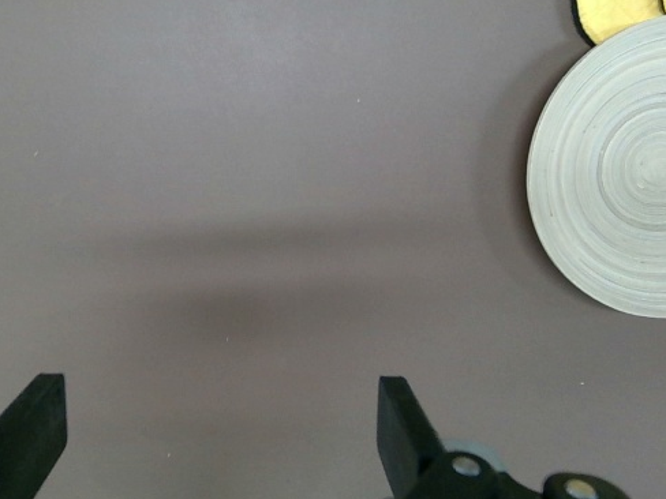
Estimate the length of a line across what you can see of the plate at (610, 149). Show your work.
True size ≈ 26.7 cm
Edge pixels: (608, 38), (608, 304)
Size in the image = 304 - 38 = 266 px
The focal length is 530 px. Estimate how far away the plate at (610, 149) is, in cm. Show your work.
Distance from the camera = focal length · true size / size in the image = 530 · 26.7 / 266 = 53.2 cm
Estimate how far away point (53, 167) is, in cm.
54.4
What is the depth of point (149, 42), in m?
0.527
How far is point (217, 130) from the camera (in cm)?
53.8
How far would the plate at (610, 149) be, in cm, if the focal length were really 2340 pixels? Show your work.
Distance from the camera = focal length · true size / size in the image = 2340 · 26.7 / 266 = 234.9 cm
